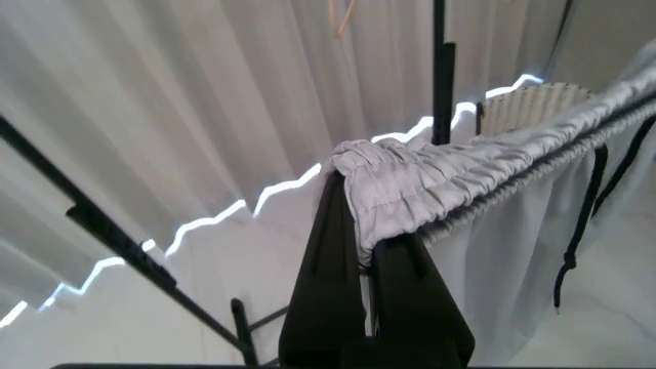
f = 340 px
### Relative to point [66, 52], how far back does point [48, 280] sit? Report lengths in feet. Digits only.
1.3

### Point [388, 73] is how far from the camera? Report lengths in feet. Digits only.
4.5

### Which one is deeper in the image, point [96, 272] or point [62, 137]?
point [96, 272]

